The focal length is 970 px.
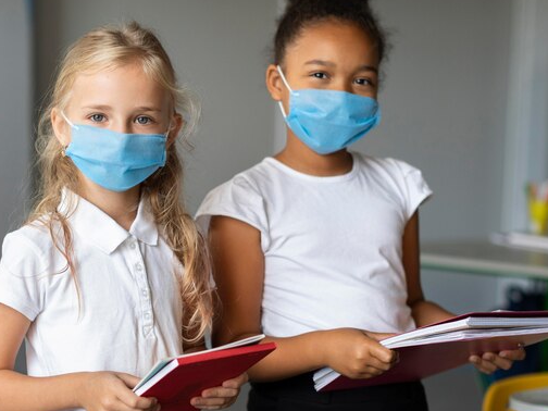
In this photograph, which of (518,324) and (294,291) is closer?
(518,324)

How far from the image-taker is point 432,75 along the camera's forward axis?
17.0 ft

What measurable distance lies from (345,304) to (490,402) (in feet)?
2.02

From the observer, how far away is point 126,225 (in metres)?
1.40

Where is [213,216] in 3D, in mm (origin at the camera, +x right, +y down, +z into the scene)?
(-100, 19, 1616)

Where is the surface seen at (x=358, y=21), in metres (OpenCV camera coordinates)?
(0.15, -0.32, 1.69)

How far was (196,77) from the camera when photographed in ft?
12.5

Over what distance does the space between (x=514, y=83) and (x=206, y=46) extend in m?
2.42

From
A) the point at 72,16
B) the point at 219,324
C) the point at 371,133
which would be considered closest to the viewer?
the point at 219,324

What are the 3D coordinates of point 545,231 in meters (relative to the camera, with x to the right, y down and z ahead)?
(1.05, 0.10, 3.79)

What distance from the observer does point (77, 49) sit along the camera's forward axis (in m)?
1.39

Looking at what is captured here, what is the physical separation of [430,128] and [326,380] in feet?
12.4

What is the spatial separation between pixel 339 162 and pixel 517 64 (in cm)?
418

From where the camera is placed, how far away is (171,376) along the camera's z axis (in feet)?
3.65

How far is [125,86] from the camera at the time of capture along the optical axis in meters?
1.34

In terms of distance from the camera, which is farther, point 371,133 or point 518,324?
point 371,133

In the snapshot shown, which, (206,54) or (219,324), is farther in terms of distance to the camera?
(206,54)

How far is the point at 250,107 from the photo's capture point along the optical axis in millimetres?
3984

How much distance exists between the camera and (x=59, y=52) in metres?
3.78

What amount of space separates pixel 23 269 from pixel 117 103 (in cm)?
26

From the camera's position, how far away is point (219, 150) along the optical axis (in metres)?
3.84

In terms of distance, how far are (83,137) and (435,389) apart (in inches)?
131

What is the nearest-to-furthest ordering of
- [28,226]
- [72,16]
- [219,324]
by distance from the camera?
1. [28,226]
2. [219,324]
3. [72,16]
